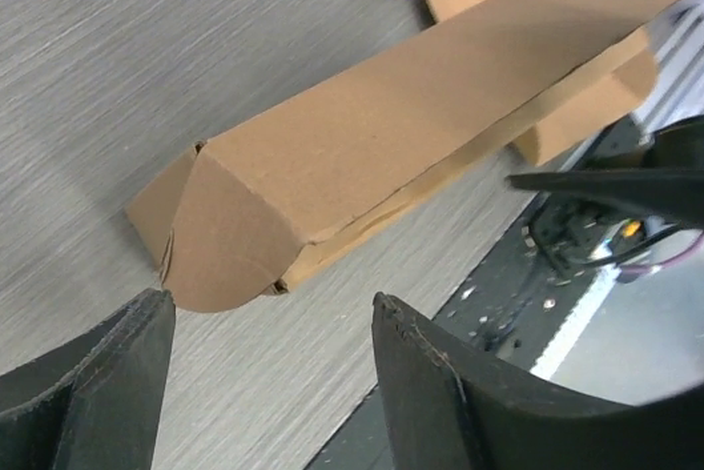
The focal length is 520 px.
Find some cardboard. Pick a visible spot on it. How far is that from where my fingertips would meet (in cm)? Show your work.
Where the fingertips would meet: pixel (271, 302), depth ~ 14.9 cm
Cardboard: pixel (292, 188), depth ~ 15.6 cm
Forward = object depth - fingertip depth = 15.6 - 14.9 = 0.7 cm
Right of the fingertips ~ 0.6 cm
Down from the fingertips ~ -3.3 cm
Total distance = sqrt(forward**2 + right**2 + down**2) = sqrt(0.7**2 + 0.6**2 + (-3.3)**2) = 3.4 cm
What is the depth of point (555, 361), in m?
0.48
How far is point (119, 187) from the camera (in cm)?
33.9
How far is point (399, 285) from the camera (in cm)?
41.8
